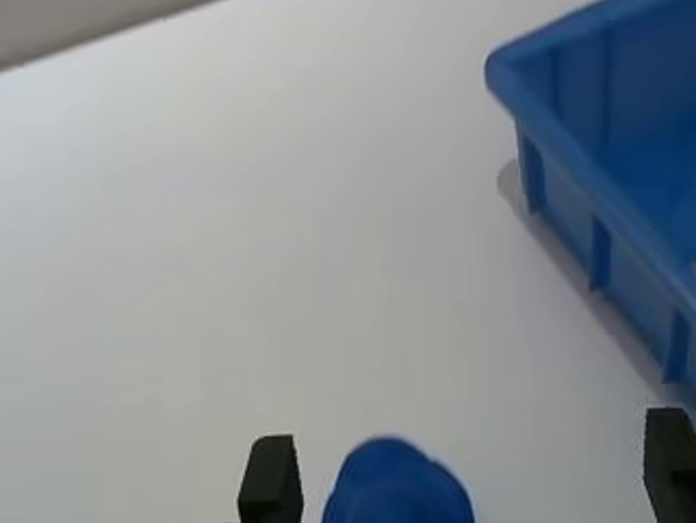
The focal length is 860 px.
the spot at pixel (102, 218) or the spot at pixel (566, 107) farther away:
The spot at pixel (102, 218)
the box @ (614, 90) or the spot at pixel (629, 495) farther away:
The box @ (614, 90)
the spot at pixel (545, 478) or the spot at pixel (72, 365) farther away:
The spot at pixel (72, 365)
depth to the spot at pixel (606, 289):
0.32 meters
true distance the spot at pixel (545, 478) to the spot at pixel (629, 495):
0.03 meters
camera range to the spot at pixel (20, 428):
0.34 meters
the spot at pixel (566, 107) to the box @ (614, 90) dist:
0.02 meters
